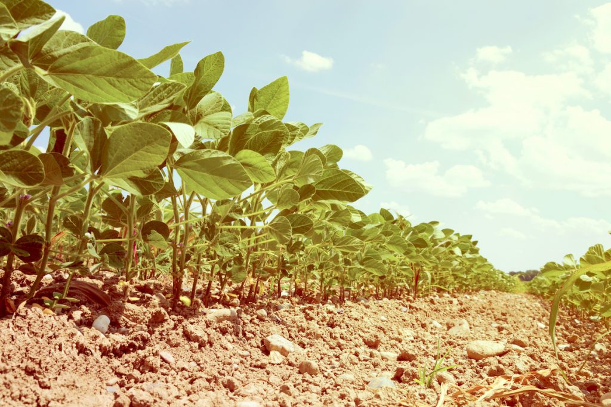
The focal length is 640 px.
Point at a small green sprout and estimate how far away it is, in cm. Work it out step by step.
Position in the image: (435, 370)
Edge pixels: (420, 384), (449, 350)
Size in the image = √((449 − 420)² + (384 − 350)²) = 45 px
Actual size ≈ 5.5 cm
Depth = focal length × actual size / size in the image = 640 × 5.5 / 45 = 78.2 cm
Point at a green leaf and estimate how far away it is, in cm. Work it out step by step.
Position in the image: (96, 73)
Edge pixels: (31, 62), (153, 83)
Size in the image = √((153 − 31)² + (83 − 62)²) = 124 px
Actual size ≈ 9.8 cm
Depth = focal length × actual size / size in the image = 640 × 9.8 / 124 = 50.6 cm
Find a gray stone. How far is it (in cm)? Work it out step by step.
Position in the image: (484, 349)
Edge pixels: (466, 350), (504, 348)
Size in the image = √((504 − 466)² + (350 − 348)²) = 38 px
Actual size ≈ 5.8 cm
Depth = focal length × actual size / size in the image = 640 × 5.8 / 38 = 97.7 cm
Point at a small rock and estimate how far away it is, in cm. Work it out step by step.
Position in the image: (281, 345)
Edge pixels: (263, 339), (302, 351)
Size in the image = √((302 − 263)² + (351 − 339)²) = 41 px
Actual size ≈ 5.2 cm
Depth = focal length × actual size / size in the image = 640 × 5.2 / 41 = 81.2 cm
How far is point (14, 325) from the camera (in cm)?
63.7
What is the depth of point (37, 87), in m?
0.624
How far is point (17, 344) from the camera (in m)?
0.622
